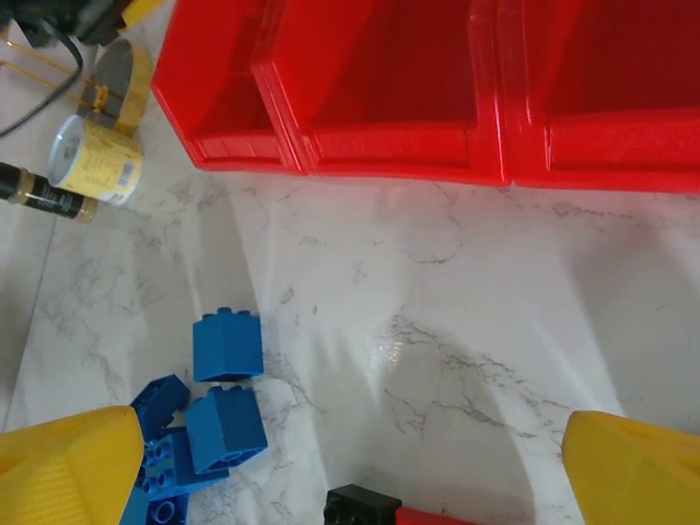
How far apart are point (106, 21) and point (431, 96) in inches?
6.61

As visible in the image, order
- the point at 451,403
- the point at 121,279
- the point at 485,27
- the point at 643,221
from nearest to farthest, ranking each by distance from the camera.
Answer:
the point at 485,27, the point at 643,221, the point at 451,403, the point at 121,279

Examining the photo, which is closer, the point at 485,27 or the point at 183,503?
the point at 485,27

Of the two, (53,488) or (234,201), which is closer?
(53,488)

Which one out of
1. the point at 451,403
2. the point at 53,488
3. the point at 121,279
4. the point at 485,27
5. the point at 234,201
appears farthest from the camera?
the point at 121,279

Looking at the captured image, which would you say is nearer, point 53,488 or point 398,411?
point 53,488

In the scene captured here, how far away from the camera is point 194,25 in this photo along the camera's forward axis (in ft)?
0.964

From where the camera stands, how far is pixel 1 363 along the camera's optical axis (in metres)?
0.571

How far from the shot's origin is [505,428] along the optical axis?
0.606ft

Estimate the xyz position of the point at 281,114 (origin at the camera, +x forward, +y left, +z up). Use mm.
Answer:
(227, 36, 80)

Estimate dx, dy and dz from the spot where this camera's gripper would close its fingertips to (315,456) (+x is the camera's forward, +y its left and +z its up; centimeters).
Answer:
(14.9, 2.0, -7.1)

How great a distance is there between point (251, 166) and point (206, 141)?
43 mm

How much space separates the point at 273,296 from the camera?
0.288 meters

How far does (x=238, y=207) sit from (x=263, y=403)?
0.148m

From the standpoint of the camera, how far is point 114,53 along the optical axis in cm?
51.4

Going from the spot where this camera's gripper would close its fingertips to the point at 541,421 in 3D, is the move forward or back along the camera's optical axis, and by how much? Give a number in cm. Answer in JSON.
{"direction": "forward", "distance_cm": 8.4}

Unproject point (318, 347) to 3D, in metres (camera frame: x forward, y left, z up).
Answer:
(0.257, 0.018, -0.048)

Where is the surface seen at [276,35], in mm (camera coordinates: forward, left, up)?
(209, 36, 113)

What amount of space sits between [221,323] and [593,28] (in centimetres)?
24.6

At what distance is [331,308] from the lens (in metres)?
0.257

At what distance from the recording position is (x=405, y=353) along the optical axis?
0.221 m

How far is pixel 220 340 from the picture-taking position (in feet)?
0.864

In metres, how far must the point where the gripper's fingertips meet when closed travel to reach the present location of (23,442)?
0.060

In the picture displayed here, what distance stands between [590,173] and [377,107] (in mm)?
143

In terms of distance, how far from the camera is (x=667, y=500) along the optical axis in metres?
0.065

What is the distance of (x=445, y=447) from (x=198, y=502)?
0.624 ft

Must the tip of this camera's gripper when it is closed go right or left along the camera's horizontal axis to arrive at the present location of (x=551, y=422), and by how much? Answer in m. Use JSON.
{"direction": "right", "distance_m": 0.082}
